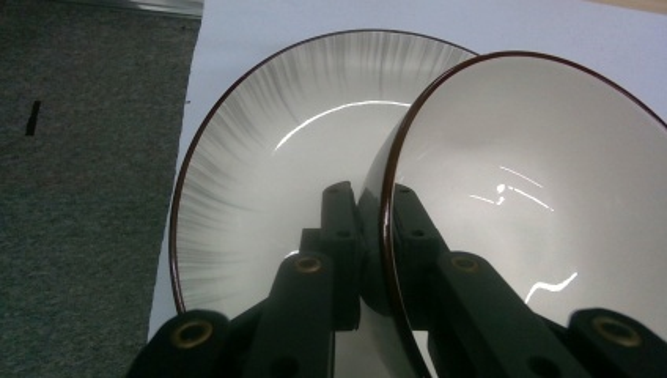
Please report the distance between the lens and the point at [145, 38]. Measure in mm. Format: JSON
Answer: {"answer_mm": 976}
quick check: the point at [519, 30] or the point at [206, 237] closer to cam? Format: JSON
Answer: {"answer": "point at [206, 237]"}
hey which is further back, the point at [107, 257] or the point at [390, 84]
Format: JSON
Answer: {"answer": "point at [107, 257]"}
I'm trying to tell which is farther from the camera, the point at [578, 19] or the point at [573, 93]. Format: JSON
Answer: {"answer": "point at [578, 19]"}
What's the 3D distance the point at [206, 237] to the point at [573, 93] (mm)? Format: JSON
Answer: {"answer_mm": 139}
